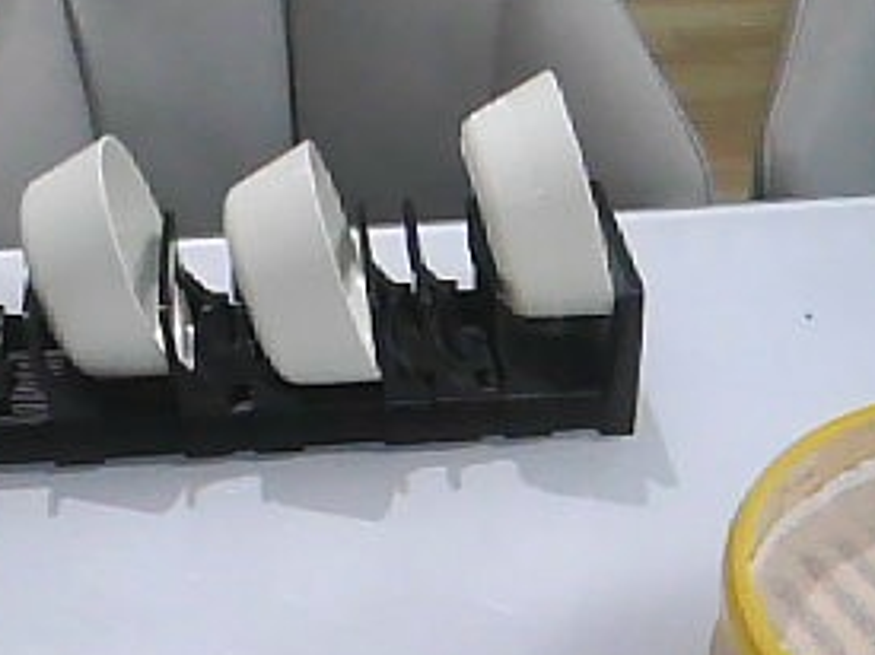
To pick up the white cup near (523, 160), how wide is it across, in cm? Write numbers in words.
Five centimetres.
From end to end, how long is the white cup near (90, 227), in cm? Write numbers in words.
Ten centimetres.
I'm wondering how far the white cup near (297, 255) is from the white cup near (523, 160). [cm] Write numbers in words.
Eleven centimetres.
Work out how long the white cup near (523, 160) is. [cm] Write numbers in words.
Ten centimetres.
